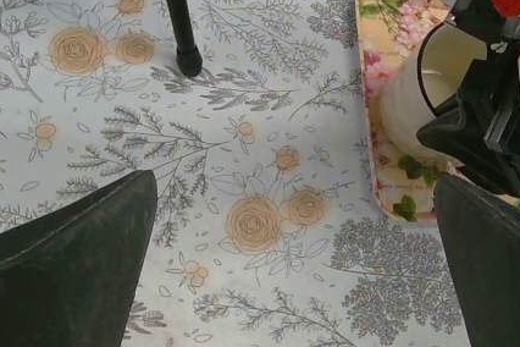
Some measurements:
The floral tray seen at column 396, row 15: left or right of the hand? Right.
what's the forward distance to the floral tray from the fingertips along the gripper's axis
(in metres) 0.276 m.
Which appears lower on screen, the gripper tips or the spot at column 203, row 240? The spot at column 203, row 240.
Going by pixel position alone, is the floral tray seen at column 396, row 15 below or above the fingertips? Above.
